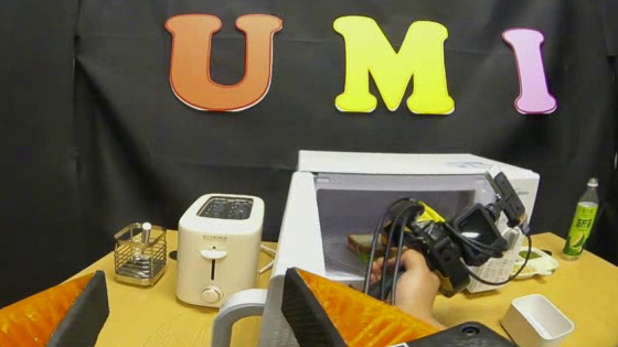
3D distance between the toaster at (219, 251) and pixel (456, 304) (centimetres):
40.7
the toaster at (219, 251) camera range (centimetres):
45.6
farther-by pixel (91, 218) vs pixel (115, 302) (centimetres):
38.5
